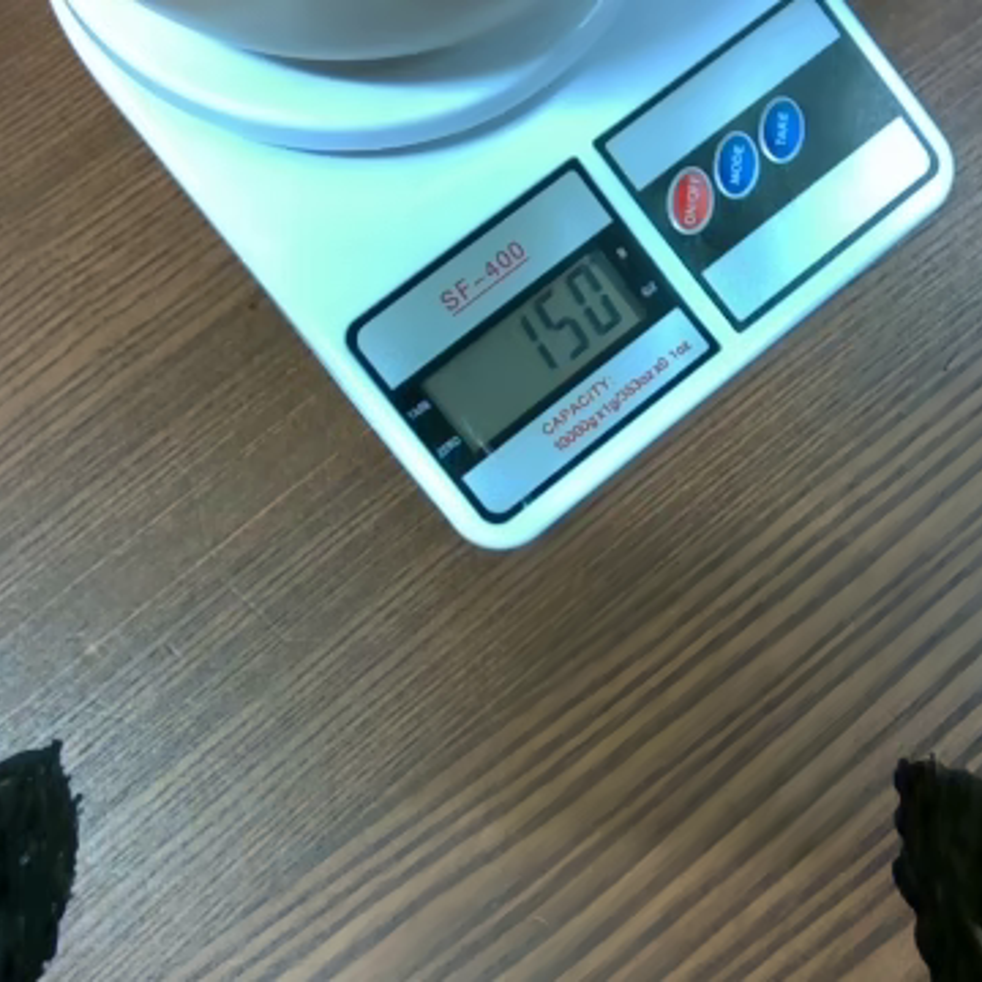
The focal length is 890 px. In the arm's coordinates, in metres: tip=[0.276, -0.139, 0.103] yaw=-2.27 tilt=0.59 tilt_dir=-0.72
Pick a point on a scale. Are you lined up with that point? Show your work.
Scale: pixel (538, 214)
Where the gripper would land: (497, 699)
Gap right in the image ≈ 0.007 m
Gap up in the image ≈ 0.109 m
Image right, in the arm's axes = (cos(yaw), sin(yaw)) = (cos(-2.27), sin(-2.27)) = (-0.644, -0.765)
Image up, in the arm's axes = (-sin(yaw), cos(yaw)) = (0.765, -0.644)
Move = gap right × image right + gap up × image up = 0.007 × (-0.644, -0.765) + 0.109 × (0.765, -0.644) = (0.079, -0.076) m
Target = tip + move = (0.276, -0.139) + (0.079, -0.076) = (0.355, -0.215) m
Distance to move = √(0.079² + (-0.076)²) = 0.110 m
Lined up (within 0.02 m)? 0.110 ≥ 0.02, so no
